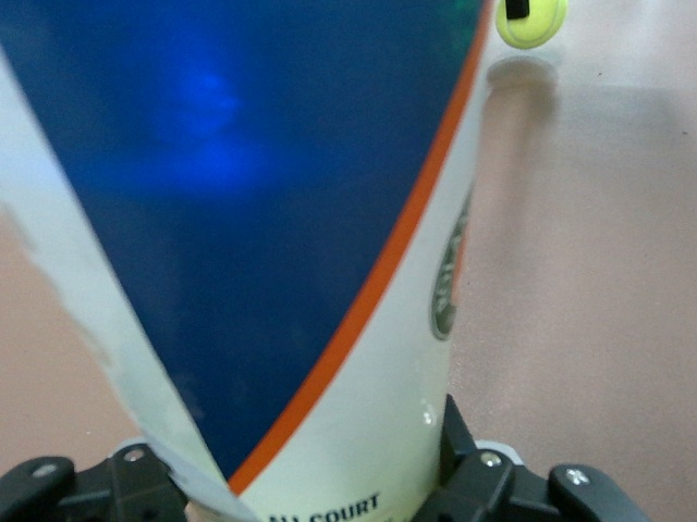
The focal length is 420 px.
How far into the scene is the yellow tennis ball near (524, 33), counting from the camera? I need it in meters. -> 0.425 metres
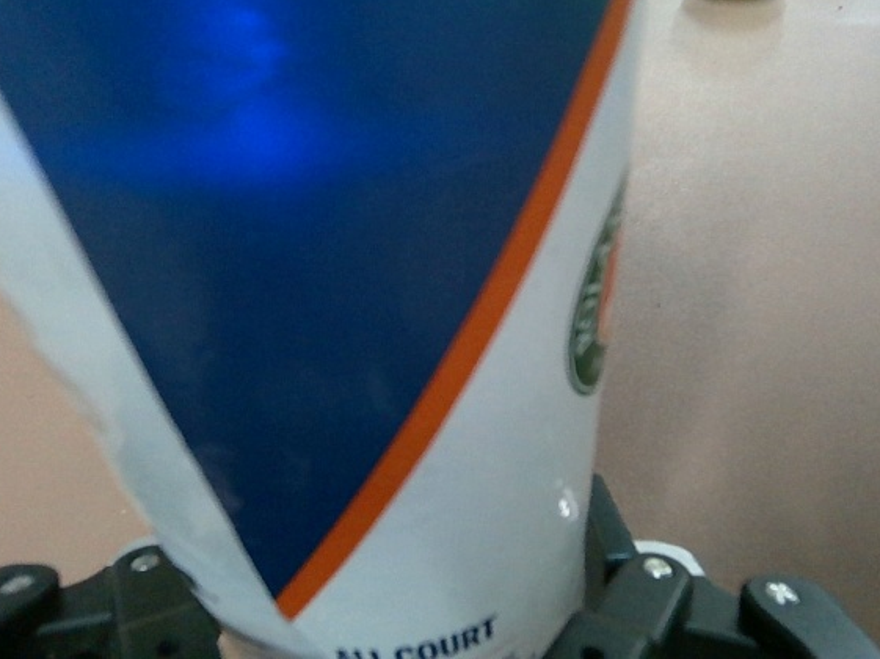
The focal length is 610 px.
How far into the scene is the can near (290, 165), counting from the camera? I need it in meters. -> 0.056 metres
